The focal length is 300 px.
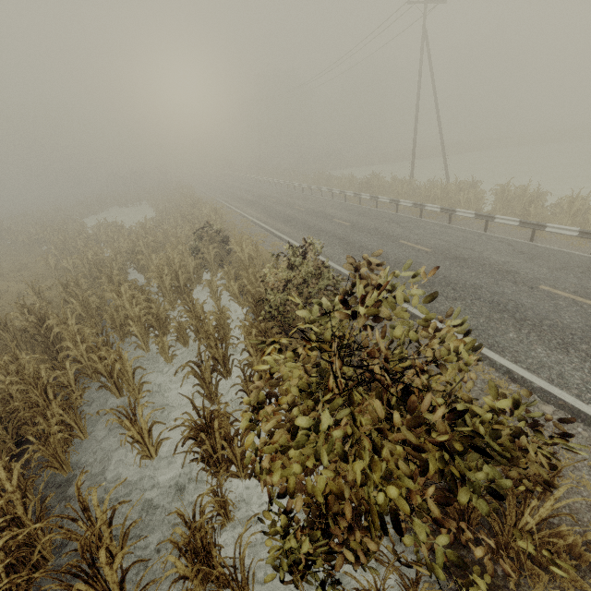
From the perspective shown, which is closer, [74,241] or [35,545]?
[35,545]

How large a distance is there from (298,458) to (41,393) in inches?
219

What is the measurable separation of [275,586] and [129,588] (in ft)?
6.82

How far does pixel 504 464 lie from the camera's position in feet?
8.14

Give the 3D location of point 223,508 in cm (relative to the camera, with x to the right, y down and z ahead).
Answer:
(-109, 323, 449)

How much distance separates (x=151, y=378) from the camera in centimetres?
809

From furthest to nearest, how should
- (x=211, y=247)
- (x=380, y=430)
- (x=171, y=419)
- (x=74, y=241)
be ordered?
(x=74, y=241) → (x=211, y=247) → (x=171, y=419) → (x=380, y=430)

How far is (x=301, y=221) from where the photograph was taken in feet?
62.4

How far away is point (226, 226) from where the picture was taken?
2108 centimetres

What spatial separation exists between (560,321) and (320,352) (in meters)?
7.47

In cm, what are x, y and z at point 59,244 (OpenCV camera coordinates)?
(-1389, -302, 1739)

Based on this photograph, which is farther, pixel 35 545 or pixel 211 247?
pixel 211 247

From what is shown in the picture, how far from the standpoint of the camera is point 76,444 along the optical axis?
638cm

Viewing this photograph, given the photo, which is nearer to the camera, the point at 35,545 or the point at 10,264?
the point at 35,545

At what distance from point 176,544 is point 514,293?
9.75 metres

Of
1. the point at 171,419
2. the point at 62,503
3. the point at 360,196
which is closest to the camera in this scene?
the point at 62,503

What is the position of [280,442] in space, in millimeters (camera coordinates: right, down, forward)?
(-162, 1564, 3139)

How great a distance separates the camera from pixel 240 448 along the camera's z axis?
4723mm

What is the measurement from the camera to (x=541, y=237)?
41.6ft

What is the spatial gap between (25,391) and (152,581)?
4.69 metres

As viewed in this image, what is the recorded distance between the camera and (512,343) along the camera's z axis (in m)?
6.86
